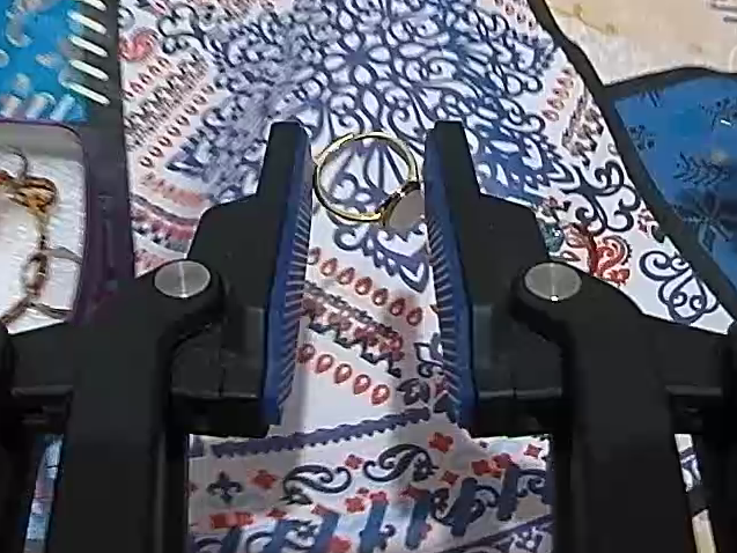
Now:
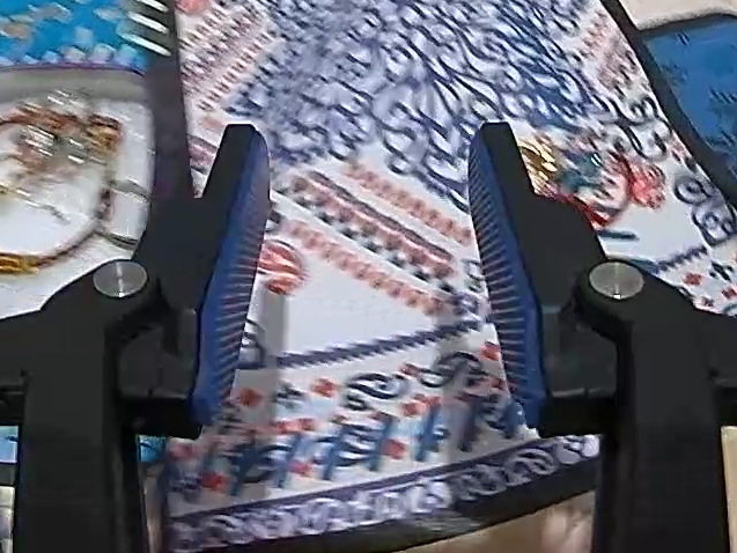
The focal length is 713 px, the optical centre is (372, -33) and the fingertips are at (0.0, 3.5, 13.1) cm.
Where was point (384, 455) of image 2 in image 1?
[327, 552]
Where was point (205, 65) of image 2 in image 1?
[148, 118]
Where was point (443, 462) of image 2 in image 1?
out of view
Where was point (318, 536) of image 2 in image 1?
out of view
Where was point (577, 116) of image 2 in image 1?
[538, 184]
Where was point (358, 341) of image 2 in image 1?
[300, 431]
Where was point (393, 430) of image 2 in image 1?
[337, 526]
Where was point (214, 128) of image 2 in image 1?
[155, 184]
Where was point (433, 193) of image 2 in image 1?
[381, 270]
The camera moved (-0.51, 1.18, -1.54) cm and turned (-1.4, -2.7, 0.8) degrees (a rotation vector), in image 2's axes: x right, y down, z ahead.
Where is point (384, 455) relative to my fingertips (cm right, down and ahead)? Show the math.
Match in image 1: (327, 552)
Lens distortion: too large to triangulate
Depth ≈ 12.7 cm
Right of the camera ≈ 0.3 cm
Down from the camera ≈ 10.5 cm
Offset = (right, down, depth) - fingertips = (0.3, 10.5, 12.7) - (0.0, 3.5, 13.1) = (0.3, 7.0, -0.4) cm
Between the fingers? no
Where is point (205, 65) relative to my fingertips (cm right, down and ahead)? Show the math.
Match in image 1: (148, 118)
Lens distortion: too large to triangulate
Depth ≈ 25.9 cm
Right of the camera = (x - centre x) · depth / focal length = (205 - 372) · 25.9 / 713 = -6.1 cm
Down from the camera = (y - centre y) · depth / focal length = (65 - (-33)) · 25.9 / 713 = 3.6 cm
Offset = (right, down, depth) - fingertips = (-6.1, 3.6, 25.9) - (0.0, 3.5, 13.1) = (-6.1, 0.1, 12.8) cm
Between the fingers? no
